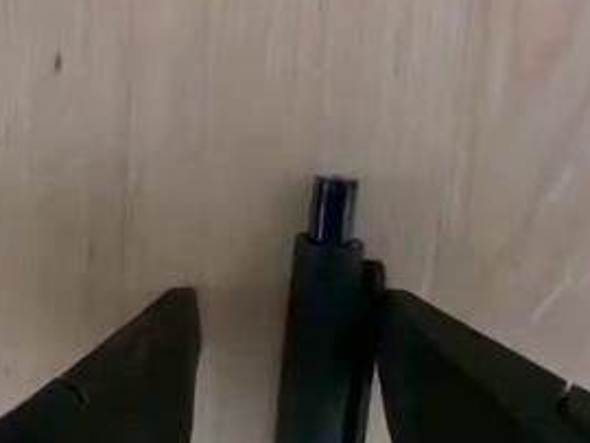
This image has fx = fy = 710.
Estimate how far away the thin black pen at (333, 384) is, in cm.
10.1
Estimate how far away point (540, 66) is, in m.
0.087
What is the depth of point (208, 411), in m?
0.096
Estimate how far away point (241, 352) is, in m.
0.095
